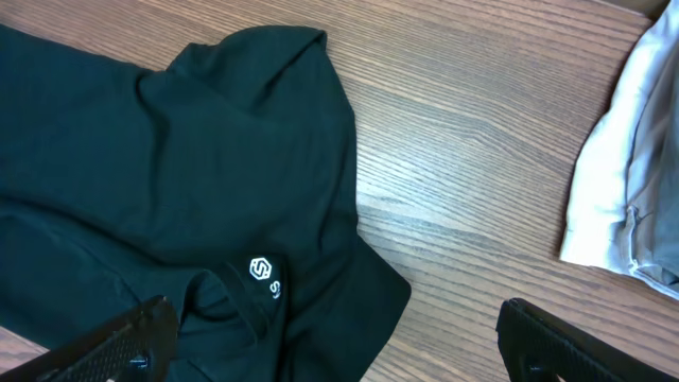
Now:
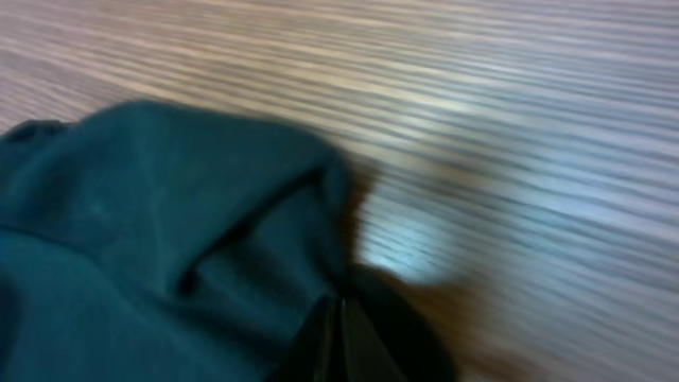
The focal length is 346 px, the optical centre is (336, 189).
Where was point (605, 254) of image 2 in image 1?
[399, 104]
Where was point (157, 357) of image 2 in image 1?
[245, 141]
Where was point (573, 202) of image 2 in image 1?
[392, 90]
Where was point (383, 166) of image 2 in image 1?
[339, 76]
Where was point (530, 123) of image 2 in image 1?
[384, 67]
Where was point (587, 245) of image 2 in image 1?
[394, 102]
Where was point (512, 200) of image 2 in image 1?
[377, 88]
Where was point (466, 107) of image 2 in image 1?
[366, 60]
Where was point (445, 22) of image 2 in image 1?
[362, 33]
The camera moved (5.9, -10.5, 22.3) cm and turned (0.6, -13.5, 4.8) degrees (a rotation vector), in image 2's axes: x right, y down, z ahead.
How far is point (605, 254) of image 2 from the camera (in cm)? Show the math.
Match in image 1: (399, 104)
Lens distortion: small
Corrected for the turn = (399, 104) rotated by (-0.6, 13.5, -4.8) degrees = (480, 93)
Parallax in y = 93 - 254 = -161 px
Pixels from centre = 93 - 189 = -96 px
Depth = (focal length * move down - pixels from centre * move ahead) / parallax = (346 * (-10.5) - (-96) * 22.3) / (-161) = (-3633 - (-2140.8)) / (-161) = -1492.2 / (-161) = 9.3 cm
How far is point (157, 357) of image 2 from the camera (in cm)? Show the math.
Match in image 1: (245, 141)
Lens distortion: small
Corrected for the turn = (245, 141) rotated by (-0.6, 13.5, -4.8) degrees = (325, 150)
Parallax in y = 150 - 357 = -207 px
Pixels from centre = 150 - 189 = -39 px
Depth = (focal length * move down - pixels from centre * move ahead) / parallax = (346 * (-10.5) - (-39) * 22.3) / (-207) = (-3633 - (-869.7)) / (-207) = -2763.3 / (-207) = 13.3 cm
